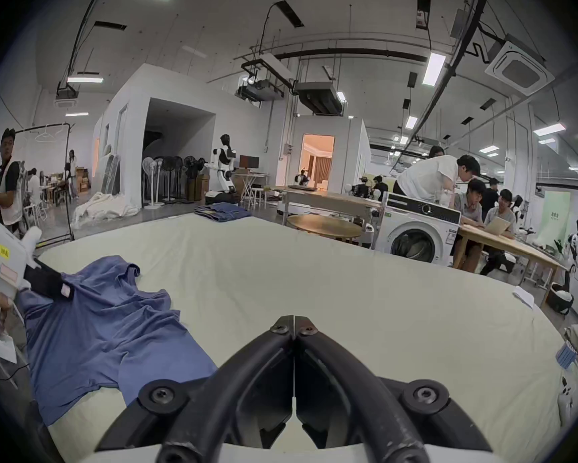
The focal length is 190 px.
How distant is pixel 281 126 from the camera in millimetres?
5504

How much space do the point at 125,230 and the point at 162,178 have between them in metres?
4.302

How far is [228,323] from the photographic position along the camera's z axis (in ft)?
1.031

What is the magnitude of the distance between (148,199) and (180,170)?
1056 millimetres

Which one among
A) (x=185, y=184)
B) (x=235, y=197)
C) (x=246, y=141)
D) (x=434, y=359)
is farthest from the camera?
(x=246, y=141)

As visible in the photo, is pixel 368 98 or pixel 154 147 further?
pixel 368 98

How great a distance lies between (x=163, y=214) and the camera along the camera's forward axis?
299.8 cm

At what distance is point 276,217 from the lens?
3692mm

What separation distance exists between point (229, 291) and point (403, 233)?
1.216 metres

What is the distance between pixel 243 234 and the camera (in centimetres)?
80.5

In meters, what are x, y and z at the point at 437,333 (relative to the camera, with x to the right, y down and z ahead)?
(0.339, 0.233, 0.306)

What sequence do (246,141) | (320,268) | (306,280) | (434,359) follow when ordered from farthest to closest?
1. (246,141)
2. (320,268)
3. (306,280)
4. (434,359)

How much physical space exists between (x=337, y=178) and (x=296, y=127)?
2296 millimetres

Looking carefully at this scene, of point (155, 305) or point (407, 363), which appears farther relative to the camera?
point (155, 305)

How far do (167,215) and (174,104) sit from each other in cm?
256.9

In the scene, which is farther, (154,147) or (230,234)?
(154,147)

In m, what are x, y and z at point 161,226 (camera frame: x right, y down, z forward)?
(-0.564, -0.022, 0.724)

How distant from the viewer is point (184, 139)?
184.81 inches

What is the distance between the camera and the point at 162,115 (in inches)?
140.89

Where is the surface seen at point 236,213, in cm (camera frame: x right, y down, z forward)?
(-29.3, -10.1, 102.5)

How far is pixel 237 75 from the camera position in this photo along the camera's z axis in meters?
4.461

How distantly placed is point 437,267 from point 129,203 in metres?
4.450

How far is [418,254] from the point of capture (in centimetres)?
118.1
